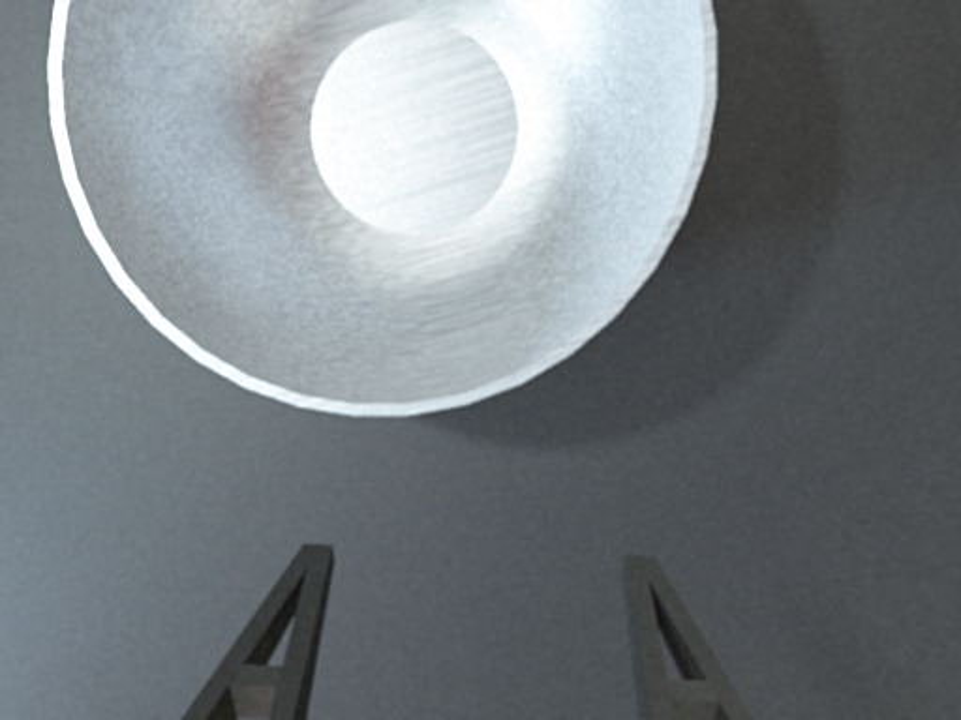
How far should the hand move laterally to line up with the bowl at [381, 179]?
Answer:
3.8 cm to the left
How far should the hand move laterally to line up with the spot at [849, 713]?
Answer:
12.6 cm to the right
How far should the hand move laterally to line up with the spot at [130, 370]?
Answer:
13.0 cm to the left
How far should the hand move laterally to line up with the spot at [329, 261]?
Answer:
5.4 cm to the left
